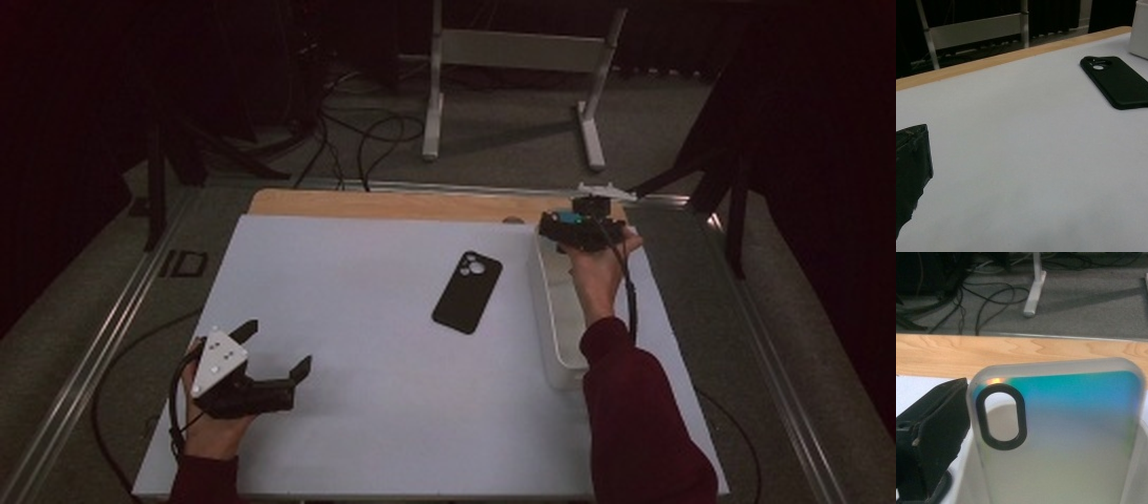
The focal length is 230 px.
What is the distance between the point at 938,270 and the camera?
1.37 m

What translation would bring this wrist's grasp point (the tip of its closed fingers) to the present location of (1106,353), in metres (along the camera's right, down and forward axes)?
(0.097, -0.040, 0.195)

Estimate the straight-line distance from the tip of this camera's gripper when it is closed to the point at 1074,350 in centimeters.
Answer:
21.7

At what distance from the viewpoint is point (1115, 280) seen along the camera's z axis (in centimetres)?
152.6

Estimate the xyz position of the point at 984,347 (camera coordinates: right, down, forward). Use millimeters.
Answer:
(-53, -44, 340)

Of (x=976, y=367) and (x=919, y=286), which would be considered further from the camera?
(x=919, y=286)

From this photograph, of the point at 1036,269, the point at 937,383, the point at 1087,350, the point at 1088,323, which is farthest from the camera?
the point at 1036,269

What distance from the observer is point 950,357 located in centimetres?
33.6

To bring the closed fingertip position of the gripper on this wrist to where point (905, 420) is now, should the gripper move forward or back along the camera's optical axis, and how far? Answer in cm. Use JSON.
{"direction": "back", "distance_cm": 4.4}

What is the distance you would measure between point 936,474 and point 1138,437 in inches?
3.96

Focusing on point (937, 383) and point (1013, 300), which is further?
point (1013, 300)

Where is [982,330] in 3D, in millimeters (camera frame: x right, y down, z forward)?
(-229, -283, 1375)

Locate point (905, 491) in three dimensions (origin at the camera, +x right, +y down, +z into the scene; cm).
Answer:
(-3.4, 3.3, 7.0)

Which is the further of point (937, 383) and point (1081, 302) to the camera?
point (1081, 302)

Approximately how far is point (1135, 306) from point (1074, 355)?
1.28 m

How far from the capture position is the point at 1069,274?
1632 mm

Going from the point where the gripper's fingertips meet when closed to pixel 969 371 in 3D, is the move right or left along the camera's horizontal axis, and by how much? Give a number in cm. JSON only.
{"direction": "left", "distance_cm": 9.0}

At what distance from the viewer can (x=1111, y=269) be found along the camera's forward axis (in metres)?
1.61

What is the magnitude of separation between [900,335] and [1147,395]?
36.7cm

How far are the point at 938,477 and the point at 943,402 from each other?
23 mm

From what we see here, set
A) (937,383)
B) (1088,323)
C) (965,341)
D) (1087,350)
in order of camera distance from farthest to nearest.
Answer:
(1088,323) → (965,341) → (1087,350) → (937,383)

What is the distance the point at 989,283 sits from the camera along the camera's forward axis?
1664 millimetres

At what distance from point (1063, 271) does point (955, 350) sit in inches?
61.93

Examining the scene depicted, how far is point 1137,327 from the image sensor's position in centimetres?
124.2

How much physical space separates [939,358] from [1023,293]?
1.33 m

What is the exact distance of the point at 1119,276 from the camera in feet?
5.08

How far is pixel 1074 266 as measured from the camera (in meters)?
1.69
